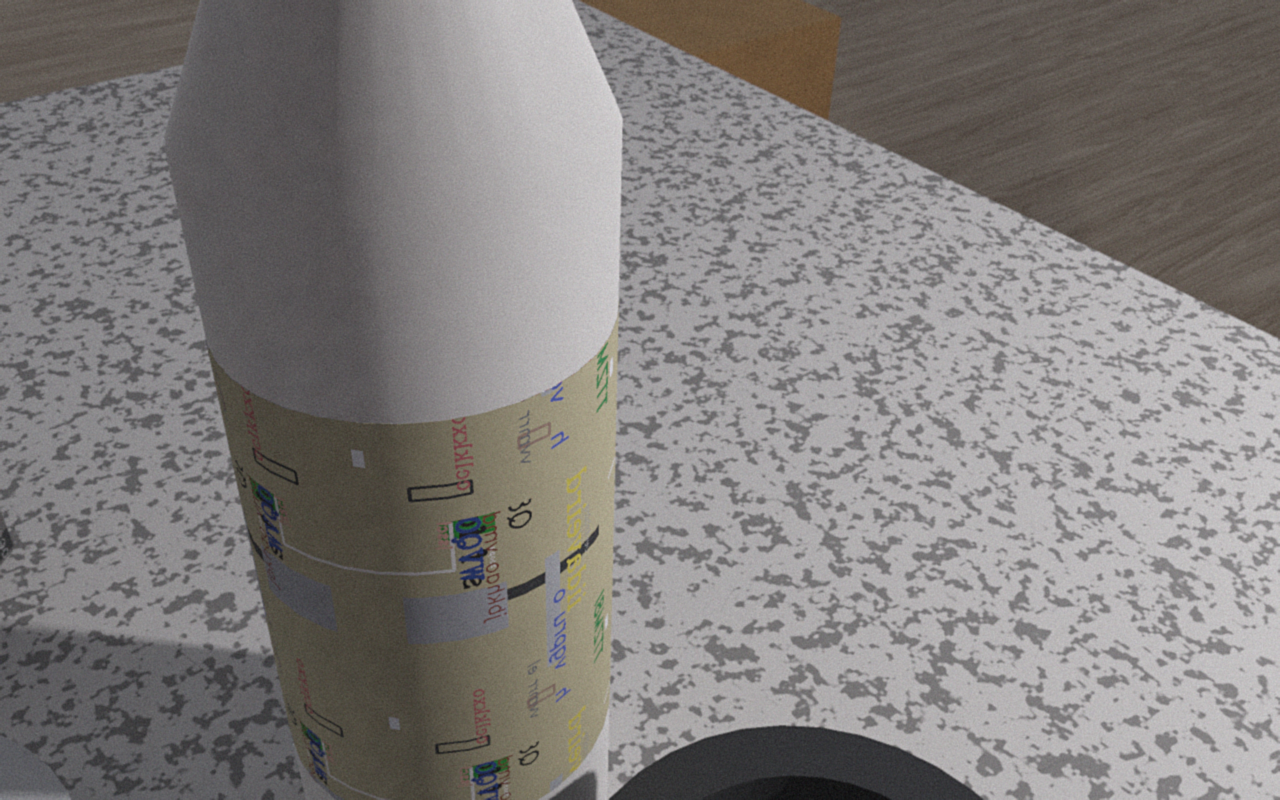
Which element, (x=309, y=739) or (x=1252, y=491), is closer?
(x=309, y=739)

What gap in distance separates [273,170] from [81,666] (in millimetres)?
228

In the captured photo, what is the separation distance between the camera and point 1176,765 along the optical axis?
33.3 centimetres

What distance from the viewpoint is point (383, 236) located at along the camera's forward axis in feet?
0.588

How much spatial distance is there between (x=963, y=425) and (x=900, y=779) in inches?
8.17

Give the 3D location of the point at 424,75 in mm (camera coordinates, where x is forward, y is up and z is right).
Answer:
(175, 46, -31)

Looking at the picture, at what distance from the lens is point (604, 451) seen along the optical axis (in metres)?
0.236

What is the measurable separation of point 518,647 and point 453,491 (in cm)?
4.5

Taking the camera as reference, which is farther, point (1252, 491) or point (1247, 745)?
point (1252, 491)

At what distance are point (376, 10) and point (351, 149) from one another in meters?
0.020

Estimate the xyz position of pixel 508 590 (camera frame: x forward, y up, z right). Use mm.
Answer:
(229, -36, -25)

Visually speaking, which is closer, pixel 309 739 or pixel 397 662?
pixel 397 662

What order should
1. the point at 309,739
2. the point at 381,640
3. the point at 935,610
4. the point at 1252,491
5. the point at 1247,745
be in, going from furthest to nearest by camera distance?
the point at 1252,491 → the point at 935,610 → the point at 1247,745 → the point at 309,739 → the point at 381,640

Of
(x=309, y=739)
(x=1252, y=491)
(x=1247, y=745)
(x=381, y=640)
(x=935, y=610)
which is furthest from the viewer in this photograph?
(x=1252, y=491)

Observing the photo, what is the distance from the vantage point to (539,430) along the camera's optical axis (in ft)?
0.695

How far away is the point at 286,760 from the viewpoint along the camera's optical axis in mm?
325

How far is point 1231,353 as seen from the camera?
0.497m

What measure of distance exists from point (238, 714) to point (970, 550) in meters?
0.229

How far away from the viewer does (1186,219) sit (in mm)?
2521

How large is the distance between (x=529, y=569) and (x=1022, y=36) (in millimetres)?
3469

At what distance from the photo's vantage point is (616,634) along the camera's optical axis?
0.365 meters

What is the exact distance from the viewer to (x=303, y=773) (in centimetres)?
28.1

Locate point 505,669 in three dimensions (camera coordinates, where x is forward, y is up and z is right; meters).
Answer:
(0.241, -0.053, -0.026)
